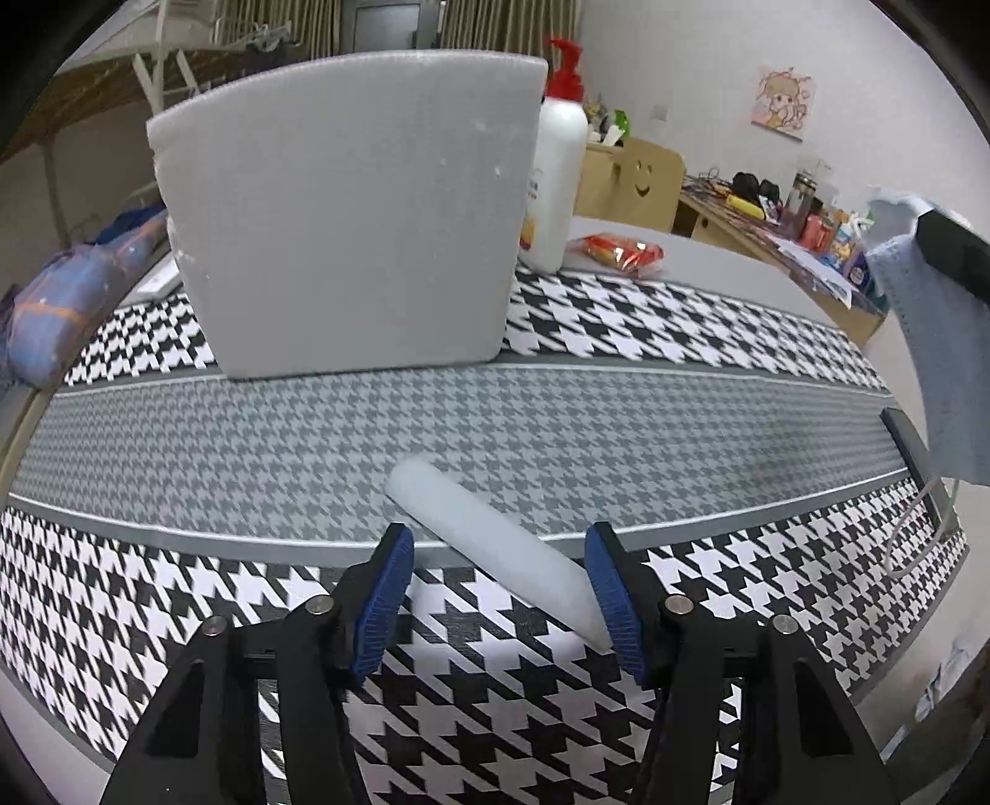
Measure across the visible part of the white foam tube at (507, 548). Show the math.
Physical size: about 2.1 cm
Endpoints: (490, 575), (522, 528)
Size in pixels = sqrt((522 - 490)^2 + (575 - 528)^2) = 57 px
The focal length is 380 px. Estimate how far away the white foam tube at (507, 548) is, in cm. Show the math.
Distance from the camera = focal length * physical size / size in pixels = 380 * 2.1 / 57 = 14.0 cm
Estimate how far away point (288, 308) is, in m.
0.157
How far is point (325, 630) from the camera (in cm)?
6.8
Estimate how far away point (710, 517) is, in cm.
16.1
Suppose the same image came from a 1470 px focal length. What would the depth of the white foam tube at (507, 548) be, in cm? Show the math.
Distance from the camera = focal length * physical size / size in pixels = 1470 * 2.1 / 57 = 54.2 cm
